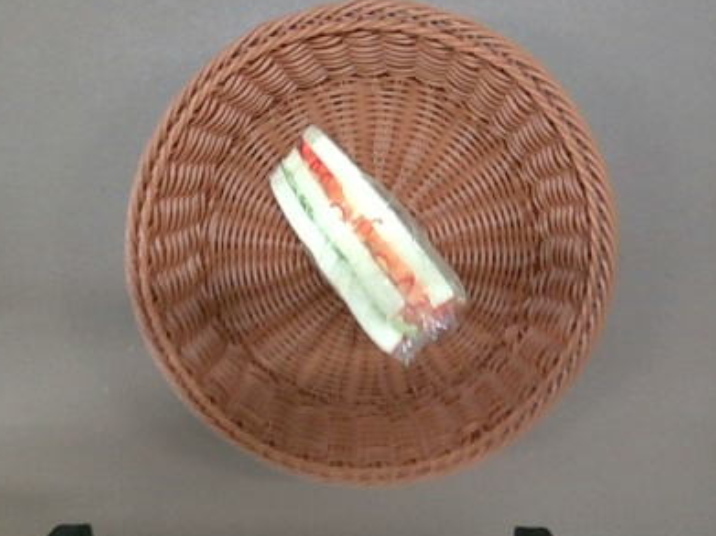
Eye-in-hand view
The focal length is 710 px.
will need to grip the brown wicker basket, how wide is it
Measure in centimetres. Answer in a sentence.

The physical width of the brown wicker basket comes out to 29.1 centimetres.

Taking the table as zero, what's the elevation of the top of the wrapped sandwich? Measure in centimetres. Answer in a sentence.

Measured up from the table, the highest point of the wrapped sandwich is at 13.2 centimetres.

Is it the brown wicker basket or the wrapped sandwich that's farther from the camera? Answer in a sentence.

Depth comparison of the brown wicker basket and the wrapped sandwich: the farther is the brown wicker basket.

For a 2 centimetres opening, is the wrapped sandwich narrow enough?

No

